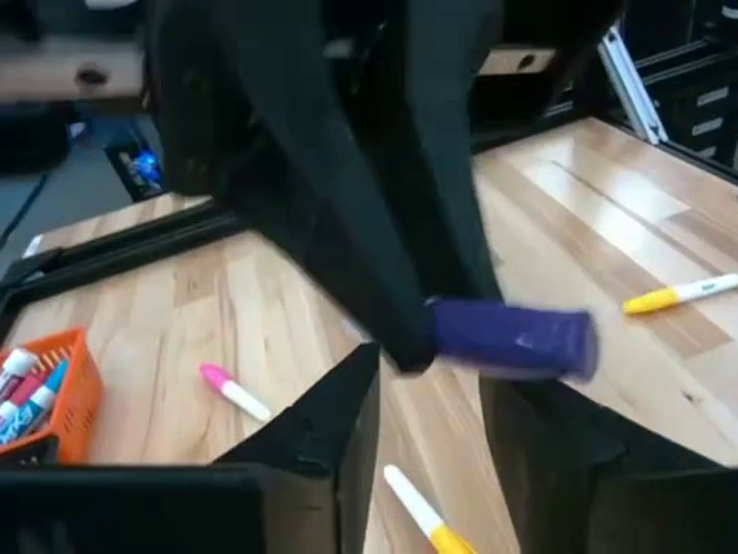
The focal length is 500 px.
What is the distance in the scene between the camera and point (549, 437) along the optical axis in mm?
70

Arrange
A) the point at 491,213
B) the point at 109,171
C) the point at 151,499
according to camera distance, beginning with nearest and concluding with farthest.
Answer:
the point at 151,499 → the point at 491,213 → the point at 109,171

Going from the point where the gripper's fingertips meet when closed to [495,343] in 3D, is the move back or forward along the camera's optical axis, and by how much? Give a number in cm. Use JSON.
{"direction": "back", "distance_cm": 2.8}

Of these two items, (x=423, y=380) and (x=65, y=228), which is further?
(x=65, y=228)

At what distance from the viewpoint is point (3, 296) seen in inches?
22.25

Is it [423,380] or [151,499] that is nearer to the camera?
[151,499]

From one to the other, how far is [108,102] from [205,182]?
23mm

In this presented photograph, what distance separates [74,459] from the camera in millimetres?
347

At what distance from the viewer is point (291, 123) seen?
90mm

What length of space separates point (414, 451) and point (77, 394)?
0.25 metres

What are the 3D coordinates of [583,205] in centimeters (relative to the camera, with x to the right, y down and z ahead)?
(20.8, -6.9, 47.5)

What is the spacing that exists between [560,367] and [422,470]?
0.25m

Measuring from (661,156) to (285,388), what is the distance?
448 millimetres

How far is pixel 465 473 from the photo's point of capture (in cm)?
29.1

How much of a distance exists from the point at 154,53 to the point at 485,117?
0.11 metres

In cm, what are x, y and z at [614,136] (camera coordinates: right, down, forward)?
(28.6, -16.4, 56.8)

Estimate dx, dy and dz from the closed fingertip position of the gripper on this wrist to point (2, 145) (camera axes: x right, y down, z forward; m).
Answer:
(-0.099, -0.050, 0.008)

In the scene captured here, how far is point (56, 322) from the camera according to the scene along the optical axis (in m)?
0.53

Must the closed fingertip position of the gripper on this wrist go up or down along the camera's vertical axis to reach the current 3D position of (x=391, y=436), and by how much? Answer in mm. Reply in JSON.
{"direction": "down", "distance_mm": 84}

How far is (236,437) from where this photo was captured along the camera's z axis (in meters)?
0.35

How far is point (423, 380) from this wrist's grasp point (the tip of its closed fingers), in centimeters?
25.1

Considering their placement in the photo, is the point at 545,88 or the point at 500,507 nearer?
the point at 545,88

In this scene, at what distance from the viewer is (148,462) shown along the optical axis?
13.97 inches

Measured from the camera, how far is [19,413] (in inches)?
14.67

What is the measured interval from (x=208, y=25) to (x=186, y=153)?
0.03 meters

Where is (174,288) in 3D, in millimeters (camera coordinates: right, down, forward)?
(-204, 12, 530)

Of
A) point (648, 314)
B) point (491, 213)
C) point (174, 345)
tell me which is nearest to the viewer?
point (648, 314)
